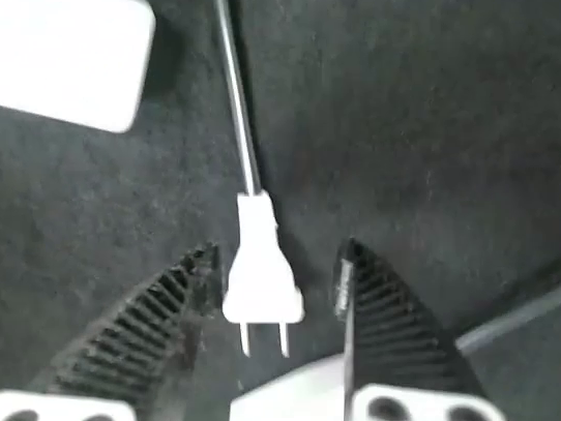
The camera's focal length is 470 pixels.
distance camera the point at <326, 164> roughly 14 cm
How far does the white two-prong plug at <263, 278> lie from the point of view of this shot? roughly 14 cm
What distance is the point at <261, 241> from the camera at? roughly 14 cm
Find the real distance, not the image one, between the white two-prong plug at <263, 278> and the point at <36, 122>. roughly 8 cm
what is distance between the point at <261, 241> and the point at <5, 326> roughly 10 cm
